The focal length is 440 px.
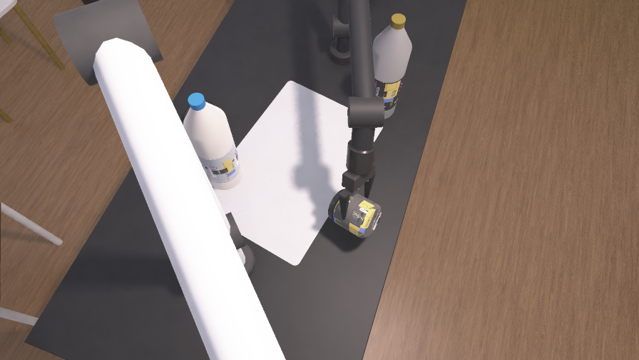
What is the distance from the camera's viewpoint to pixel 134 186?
1.093 m

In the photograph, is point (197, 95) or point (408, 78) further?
point (408, 78)

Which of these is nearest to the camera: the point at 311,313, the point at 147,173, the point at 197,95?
the point at 147,173

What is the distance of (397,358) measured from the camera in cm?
174.8

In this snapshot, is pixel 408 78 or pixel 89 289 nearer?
pixel 89 289

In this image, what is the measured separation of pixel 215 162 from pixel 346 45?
0.517m

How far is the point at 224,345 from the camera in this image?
0.341 meters

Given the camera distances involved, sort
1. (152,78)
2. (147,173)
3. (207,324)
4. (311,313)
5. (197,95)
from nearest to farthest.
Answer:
(207,324) < (147,173) < (152,78) < (197,95) < (311,313)

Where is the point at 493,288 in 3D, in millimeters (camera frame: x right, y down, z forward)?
(736, 461, 1874)

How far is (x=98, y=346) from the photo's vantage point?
0.929m

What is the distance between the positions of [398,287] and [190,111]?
1309 mm

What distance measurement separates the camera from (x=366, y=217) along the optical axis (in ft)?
3.014

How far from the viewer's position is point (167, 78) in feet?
7.671

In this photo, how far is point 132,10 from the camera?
415 millimetres

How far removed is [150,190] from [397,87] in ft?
2.665

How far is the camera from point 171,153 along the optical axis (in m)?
0.385

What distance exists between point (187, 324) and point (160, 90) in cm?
67.9

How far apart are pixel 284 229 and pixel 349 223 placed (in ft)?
0.602

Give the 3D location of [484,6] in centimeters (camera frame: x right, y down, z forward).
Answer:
(97.2, -102.2, 260.5)

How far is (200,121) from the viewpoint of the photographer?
85.6 cm

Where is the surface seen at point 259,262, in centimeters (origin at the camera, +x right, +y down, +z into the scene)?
(-13.6, 18.8, 101.2)

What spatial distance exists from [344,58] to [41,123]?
1.749 metres

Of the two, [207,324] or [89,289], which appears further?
[89,289]
